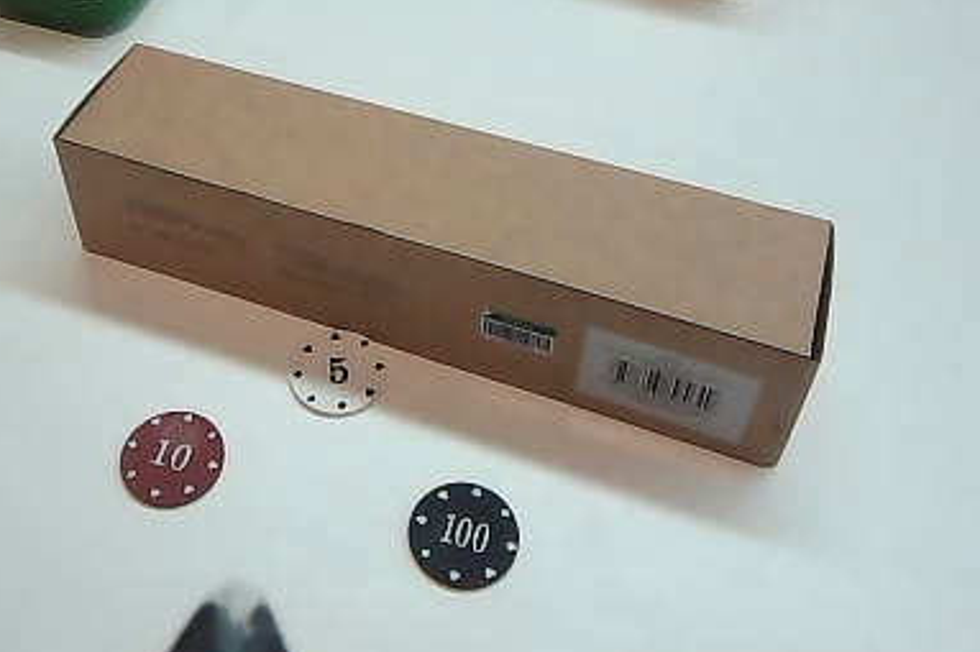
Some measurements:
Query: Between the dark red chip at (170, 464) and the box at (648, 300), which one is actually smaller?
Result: the dark red chip
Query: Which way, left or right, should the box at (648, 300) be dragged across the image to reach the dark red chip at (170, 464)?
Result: left
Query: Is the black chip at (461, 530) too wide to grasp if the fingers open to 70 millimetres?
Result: nope
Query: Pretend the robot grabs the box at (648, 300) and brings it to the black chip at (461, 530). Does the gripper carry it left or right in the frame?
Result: left
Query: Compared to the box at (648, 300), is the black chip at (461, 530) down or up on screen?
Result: down
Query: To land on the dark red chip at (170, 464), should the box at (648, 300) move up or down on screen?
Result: down
